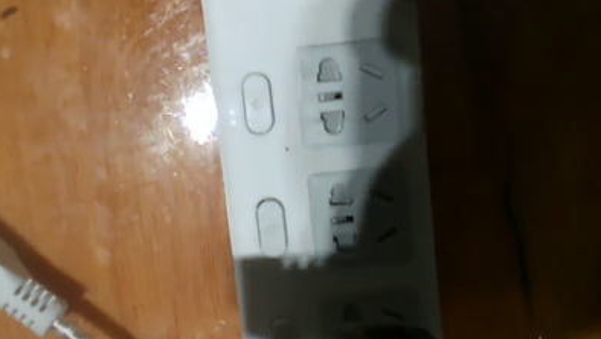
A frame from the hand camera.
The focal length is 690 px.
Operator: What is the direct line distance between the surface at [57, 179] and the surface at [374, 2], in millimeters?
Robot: 135 mm
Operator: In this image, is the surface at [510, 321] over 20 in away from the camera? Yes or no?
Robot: no
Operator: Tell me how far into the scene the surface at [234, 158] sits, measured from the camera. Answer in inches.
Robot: 9.0 in
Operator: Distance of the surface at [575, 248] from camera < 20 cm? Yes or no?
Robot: no
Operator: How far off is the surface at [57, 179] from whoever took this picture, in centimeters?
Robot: 26.0 cm
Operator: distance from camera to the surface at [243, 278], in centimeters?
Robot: 23.4 cm
